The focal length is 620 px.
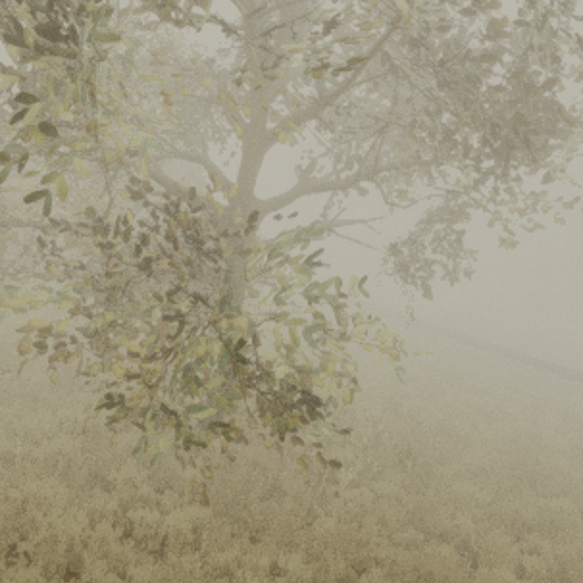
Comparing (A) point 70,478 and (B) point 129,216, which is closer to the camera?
(B) point 129,216

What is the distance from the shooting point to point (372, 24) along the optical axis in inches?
187

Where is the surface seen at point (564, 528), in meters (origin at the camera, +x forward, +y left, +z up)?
(9.51, -4.19, -3.64)

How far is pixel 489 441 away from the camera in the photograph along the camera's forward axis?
14.3 meters

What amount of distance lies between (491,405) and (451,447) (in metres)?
6.68

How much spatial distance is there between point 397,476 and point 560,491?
3.50m

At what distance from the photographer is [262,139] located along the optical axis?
396 inches

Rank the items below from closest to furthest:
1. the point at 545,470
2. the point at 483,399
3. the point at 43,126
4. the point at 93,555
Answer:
the point at 43,126 → the point at 93,555 → the point at 545,470 → the point at 483,399

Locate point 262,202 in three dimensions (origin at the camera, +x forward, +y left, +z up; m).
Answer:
(10.38, 0.50, 1.49)

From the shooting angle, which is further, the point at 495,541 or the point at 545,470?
the point at 545,470

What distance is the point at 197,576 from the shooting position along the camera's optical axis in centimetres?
580

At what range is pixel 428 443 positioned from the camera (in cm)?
1275

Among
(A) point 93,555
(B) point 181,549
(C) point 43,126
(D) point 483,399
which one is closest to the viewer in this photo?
(C) point 43,126

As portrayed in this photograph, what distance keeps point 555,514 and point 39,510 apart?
24.7ft

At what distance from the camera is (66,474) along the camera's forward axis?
26.8 ft

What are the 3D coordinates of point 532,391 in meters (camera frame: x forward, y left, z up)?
(22.85, -8.86, -3.70)

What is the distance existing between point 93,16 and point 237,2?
3829 mm

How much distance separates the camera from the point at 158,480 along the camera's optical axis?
8577 millimetres

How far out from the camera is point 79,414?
31.2 ft

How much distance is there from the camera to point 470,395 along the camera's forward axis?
59.1ft

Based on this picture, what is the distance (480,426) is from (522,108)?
866 centimetres

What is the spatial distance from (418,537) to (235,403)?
441cm

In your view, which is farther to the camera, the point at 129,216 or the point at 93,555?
the point at 93,555
